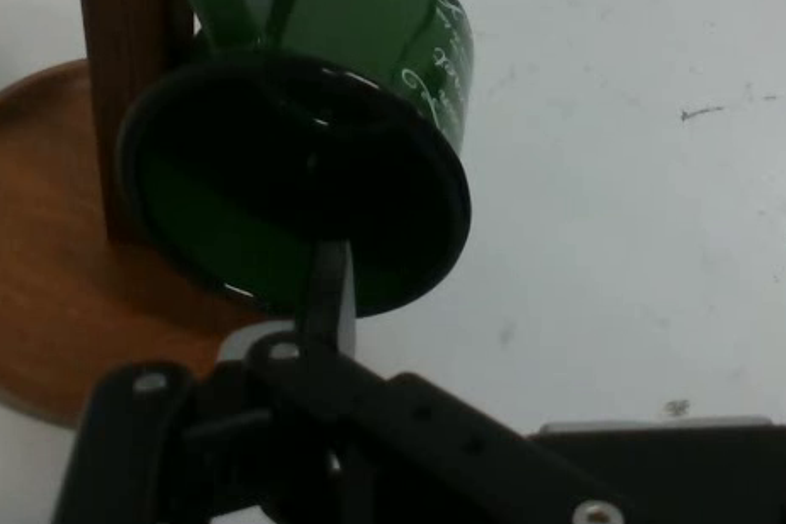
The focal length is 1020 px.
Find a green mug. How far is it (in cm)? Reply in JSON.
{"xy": [308, 126], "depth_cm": 31.9}
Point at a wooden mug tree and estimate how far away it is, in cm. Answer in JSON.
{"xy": [36, 282], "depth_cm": 32.3}
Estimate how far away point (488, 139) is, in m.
0.408
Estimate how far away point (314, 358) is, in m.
0.133
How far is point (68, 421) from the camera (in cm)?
29.9
